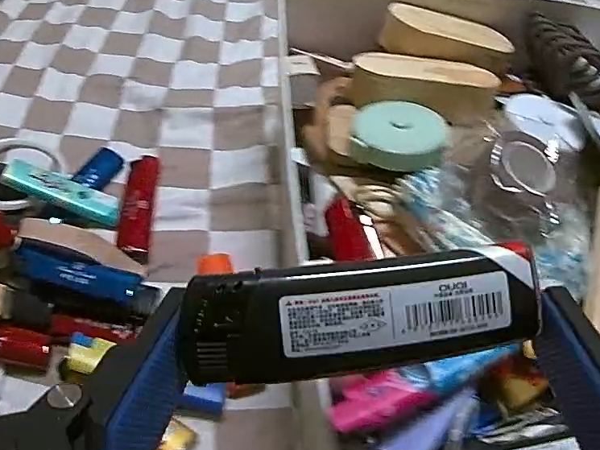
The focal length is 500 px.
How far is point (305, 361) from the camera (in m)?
0.095
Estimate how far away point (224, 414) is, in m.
0.214
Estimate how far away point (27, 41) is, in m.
0.385
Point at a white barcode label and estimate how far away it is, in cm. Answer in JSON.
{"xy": [359, 314], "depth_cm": 9.9}
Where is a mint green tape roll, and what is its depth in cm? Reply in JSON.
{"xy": [398, 135], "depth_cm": 24.4}
